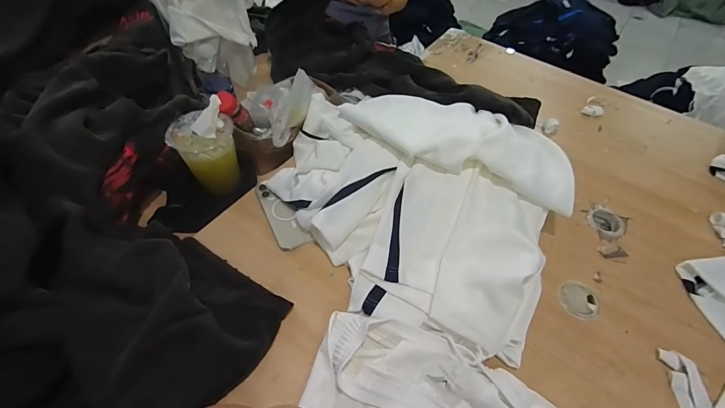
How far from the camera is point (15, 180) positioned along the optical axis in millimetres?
469

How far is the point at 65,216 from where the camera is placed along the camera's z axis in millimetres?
486

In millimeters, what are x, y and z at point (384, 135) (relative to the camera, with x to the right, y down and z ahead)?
(40, -125, 602)

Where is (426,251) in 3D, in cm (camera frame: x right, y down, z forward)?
(10.4, 7.6, 53.8)

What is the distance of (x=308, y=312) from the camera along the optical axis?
20.89 inches

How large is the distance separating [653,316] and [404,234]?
0.433 m

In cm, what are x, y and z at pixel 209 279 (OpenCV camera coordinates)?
(-23.8, 11.7, 51.7)

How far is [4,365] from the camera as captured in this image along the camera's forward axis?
1.148 feet

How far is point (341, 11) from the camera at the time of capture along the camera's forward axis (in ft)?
3.486

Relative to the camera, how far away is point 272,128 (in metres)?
0.691

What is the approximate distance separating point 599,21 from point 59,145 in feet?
7.407

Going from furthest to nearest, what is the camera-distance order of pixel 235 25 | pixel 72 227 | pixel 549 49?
pixel 549 49 > pixel 235 25 > pixel 72 227

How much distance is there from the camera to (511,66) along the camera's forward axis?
0.987m

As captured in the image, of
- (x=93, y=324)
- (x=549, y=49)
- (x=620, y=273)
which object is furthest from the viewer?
(x=549, y=49)

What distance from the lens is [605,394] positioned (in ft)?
1.538

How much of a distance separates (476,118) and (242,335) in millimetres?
527

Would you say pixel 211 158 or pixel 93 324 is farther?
pixel 211 158

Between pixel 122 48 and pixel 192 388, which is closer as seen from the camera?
pixel 192 388

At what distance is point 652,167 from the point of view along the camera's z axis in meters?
0.746

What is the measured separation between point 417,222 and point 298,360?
280 millimetres

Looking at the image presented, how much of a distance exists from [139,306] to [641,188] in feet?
3.158

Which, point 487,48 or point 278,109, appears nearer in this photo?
point 278,109

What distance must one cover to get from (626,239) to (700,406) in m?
0.274
